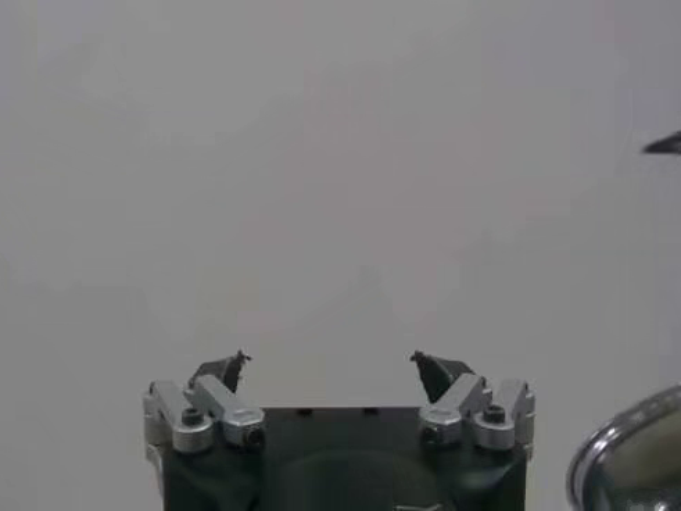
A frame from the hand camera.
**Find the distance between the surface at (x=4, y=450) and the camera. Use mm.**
About 544 millimeters.

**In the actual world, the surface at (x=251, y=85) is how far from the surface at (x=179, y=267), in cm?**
About 22.2 centimeters.

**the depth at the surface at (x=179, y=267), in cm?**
About 52.2 centimeters.

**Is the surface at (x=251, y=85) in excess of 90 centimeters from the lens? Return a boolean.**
False

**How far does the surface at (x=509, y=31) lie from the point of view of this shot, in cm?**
About 50.4 centimeters.

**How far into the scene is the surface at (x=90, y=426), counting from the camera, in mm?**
About 544 millimeters.

